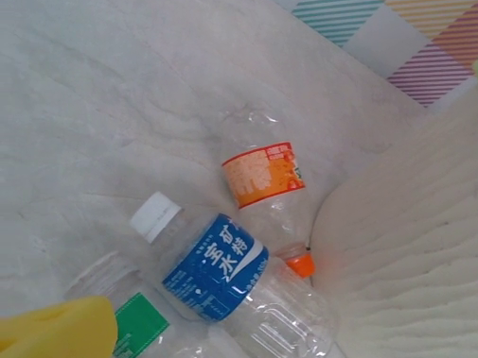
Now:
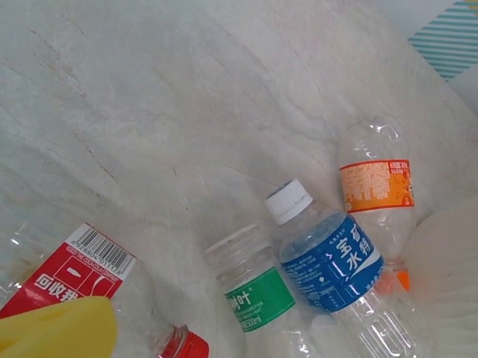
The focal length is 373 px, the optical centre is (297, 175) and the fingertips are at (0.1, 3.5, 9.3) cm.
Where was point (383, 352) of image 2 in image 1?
[281, 346]
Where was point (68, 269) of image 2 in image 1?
out of view
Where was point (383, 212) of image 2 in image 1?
[269, 201]
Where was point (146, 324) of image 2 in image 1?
out of view
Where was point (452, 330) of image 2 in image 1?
[358, 303]
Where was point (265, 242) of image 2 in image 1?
[128, 267]
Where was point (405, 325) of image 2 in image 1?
[298, 314]
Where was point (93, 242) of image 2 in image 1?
out of view
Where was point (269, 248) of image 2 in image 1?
[137, 272]
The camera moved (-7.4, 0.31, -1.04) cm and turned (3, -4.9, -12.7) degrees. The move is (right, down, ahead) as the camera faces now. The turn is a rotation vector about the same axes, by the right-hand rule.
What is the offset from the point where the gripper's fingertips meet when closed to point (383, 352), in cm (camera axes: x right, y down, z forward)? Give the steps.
In image 1: (281, 346)
Lens distortion: small
Without the rotation = (281, 346) rotated by (-3, 4.9, 12.7) degrees = (272, 365)
Shift in x = 272 - 383 = -111 px
Pixels from centre = 272 - 297 = -25 px
Depth = (focal length * move right - pixels from centre * move ahead) / shift = (373 * (-7.4) - (-25) * (-1.04)) / (-111) = (-2760.2 - 26) / (-111) = -2786.2 / (-111) = 25.1 cm
Right of the camera = (x - centre x) * depth / focal length = (383 - 297) * 25.1 / 373 = 5.8 cm
Down from the camera = (y - centre y) * depth / focal length = (352 - 175) * 25.1 / 373 = 11.9 cm
Offset = (right, down, depth) - fingertips = (5.8, 11.9, 25.1) - (0.1, 3.5, 9.3) = (5.7, 8.4, 15.8) cm
Would the fingertips close on that exact spot? no
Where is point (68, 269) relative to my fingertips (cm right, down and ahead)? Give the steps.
In image 1: out of view, so can't triangulate
Estimated depth ~ 15.8 cm
Right of the camera = (x - centre x) * depth / focal length = (68 - 297) * 15.8 / 373 = -9.7 cm
Down from the camera = (y - centre y) * depth / focal length = (269 - 175) * 15.8 / 373 = 4.0 cm
Offset = (right, down, depth) - fingertips = (-9.7, 4.0, 15.8) - (0.1, 3.5, 9.3) = (-9.8, 0.5, 6.5) cm
Would the fingertips close on that exact spot? no
